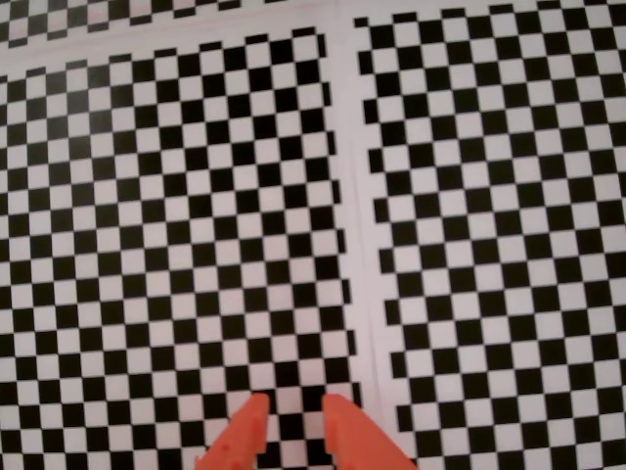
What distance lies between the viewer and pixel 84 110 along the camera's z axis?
0.104 m

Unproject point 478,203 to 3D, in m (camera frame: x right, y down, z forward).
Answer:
(0.048, -0.010, 0.097)

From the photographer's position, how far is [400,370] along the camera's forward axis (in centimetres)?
9.8

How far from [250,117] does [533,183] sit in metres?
0.084

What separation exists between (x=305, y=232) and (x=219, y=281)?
29 mm

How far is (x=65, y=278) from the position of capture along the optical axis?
0.103 m

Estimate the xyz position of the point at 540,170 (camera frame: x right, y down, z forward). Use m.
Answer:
(0.065, -0.020, 0.097)

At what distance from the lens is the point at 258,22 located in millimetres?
102

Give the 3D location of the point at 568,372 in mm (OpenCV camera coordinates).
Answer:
(73, 38, 96)

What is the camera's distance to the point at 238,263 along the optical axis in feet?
0.329

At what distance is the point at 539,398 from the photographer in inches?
3.78

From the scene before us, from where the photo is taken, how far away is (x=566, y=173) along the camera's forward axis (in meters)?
0.096

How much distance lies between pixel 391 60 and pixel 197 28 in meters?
0.059

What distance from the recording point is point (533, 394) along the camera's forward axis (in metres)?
0.096

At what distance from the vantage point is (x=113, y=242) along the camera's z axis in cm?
10.2

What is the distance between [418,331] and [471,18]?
92 mm

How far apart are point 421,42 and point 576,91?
0.153 feet
